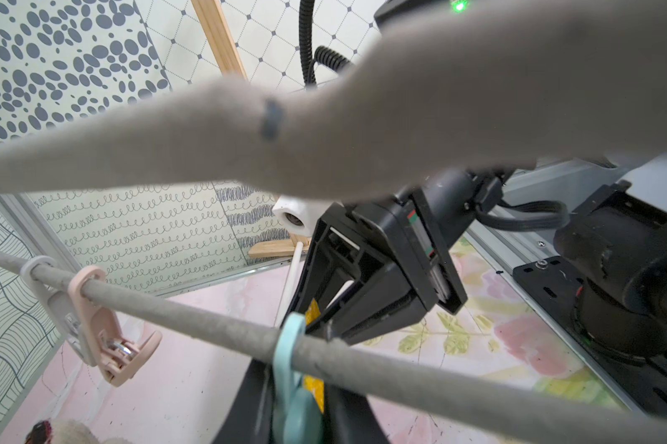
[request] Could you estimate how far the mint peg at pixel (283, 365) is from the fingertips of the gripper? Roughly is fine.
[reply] 3 cm
